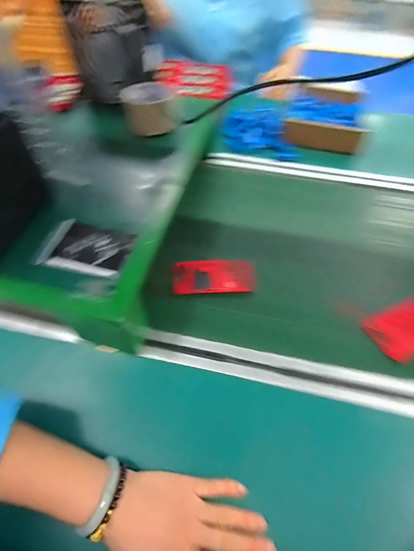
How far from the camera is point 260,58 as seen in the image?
933 mm

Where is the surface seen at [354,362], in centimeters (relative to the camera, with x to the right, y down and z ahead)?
(21.4, 12.6, 41.3)

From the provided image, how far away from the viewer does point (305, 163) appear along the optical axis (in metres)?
0.659

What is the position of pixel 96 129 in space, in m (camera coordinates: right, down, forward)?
(-0.219, -0.291, 0.563)

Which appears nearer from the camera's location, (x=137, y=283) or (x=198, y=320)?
(x=137, y=283)

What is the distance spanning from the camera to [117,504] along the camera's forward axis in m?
0.269

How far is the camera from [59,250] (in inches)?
13.61

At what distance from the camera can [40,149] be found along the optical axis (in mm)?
387

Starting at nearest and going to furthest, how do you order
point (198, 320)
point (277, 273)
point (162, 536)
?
point (162, 536) < point (198, 320) < point (277, 273)

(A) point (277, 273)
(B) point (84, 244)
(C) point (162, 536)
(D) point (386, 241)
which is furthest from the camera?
(D) point (386, 241)

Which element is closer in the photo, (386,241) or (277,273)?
(277,273)

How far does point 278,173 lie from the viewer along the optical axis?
0.646m

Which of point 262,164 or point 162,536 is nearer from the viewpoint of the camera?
point 162,536

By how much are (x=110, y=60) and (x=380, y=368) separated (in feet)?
2.131

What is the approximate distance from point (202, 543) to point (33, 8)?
5.275 feet

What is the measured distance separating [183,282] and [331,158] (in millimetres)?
496

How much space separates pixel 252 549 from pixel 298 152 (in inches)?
27.49

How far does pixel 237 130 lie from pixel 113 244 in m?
0.480

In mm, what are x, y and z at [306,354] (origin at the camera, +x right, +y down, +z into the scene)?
(156, 124, 444)

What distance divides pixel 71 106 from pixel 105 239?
35.3 centimetres

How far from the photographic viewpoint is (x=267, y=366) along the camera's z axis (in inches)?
15.36

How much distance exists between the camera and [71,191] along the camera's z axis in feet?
1.352

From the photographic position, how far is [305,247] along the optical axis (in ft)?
1.846
